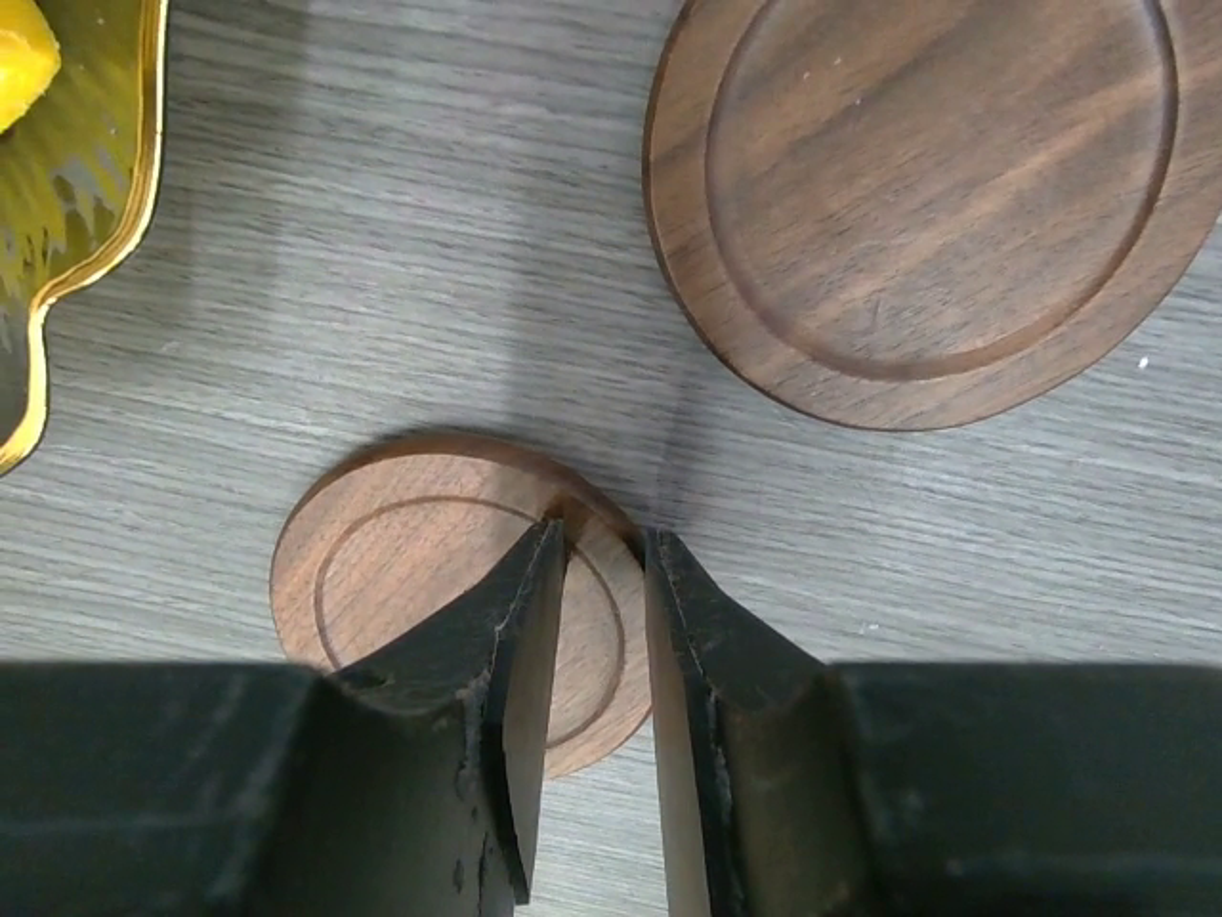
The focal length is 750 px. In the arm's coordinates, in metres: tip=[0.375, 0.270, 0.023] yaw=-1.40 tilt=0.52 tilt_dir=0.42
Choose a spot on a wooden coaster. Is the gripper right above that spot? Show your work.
Wooden coaster: pixel (923, 205)
Spot straight below the gripper: (600, 546)
Offset right in the image ≈ 0.052 m
Offset up in the image ≈ 0.066 m
Image right, in the arm's axes = (cos(yaw), sin(yaw)) = (cos(-1.40), sin(-1.40)) = (0.170, -0.985)
Image up, in the arm's axes = (-sin(yaw), cos(yaw)) = (0.985, 0.170)
Move = offset right × image right + offset up × image up = 0.052 × (0.170, -0.985) + 0.066 × (0.985, 0.170) = (0.074, -0.040) m
Target = tip + move = (0.375, 0.270) + (0.074, -0.040) = (0.449, 0.230) m
Distance to move = √(0.074² + (-0.040)²) = 0.084 m
Lined up (within 0.02 m)? 0.084 ≥ 0.02, so no
